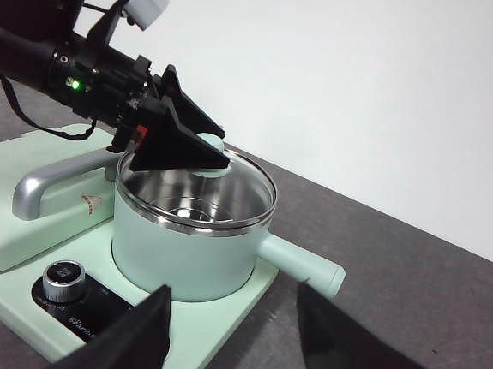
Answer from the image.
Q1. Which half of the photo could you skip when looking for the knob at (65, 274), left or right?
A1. Right.

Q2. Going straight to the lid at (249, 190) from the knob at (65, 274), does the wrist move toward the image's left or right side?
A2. Right.

